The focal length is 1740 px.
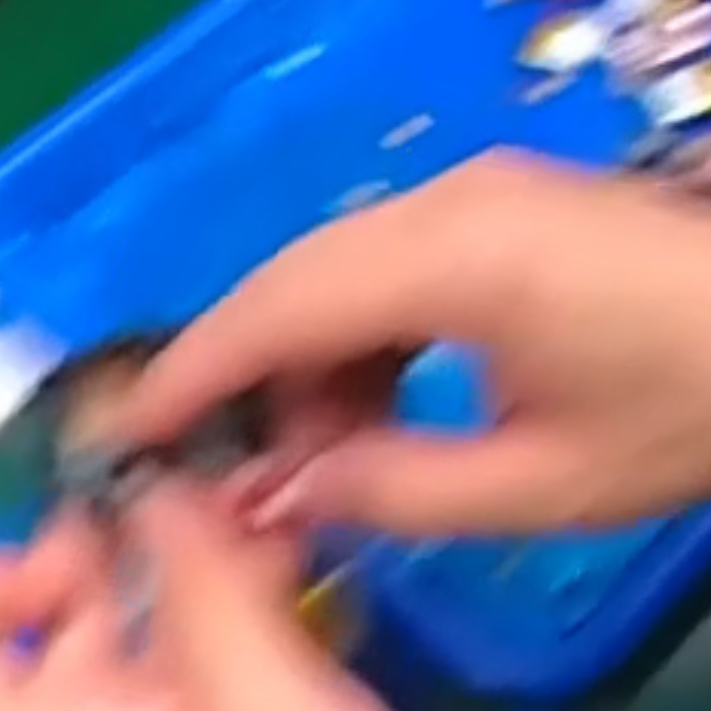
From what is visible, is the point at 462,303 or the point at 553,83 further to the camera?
the point at 553,83

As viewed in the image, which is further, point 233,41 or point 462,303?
point 233,41

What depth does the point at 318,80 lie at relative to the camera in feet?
1.90

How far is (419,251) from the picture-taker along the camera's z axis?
33.3 centimetres

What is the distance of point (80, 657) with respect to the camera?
35.4 cm

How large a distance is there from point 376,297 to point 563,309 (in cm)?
3.6

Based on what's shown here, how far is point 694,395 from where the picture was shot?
338mm

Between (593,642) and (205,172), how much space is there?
0.21 metres

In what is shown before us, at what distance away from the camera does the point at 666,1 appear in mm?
594

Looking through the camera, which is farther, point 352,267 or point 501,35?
point 501,35

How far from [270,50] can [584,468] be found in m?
0.28

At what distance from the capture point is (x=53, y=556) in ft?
1.17

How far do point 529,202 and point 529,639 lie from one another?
0.452 ft

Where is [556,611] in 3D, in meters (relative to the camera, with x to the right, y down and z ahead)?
(0.051, 0.065, 0.437)

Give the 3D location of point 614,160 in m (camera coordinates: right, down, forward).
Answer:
(0.084, -0.063, 0.562)

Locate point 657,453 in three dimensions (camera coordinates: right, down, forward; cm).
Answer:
(5.9, 1.9, 34.0)

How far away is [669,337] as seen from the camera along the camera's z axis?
33.2 cm

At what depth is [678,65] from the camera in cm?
58.1

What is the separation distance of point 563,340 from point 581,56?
276 mm

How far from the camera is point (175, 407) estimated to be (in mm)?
348

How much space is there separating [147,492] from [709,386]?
0.386 feet
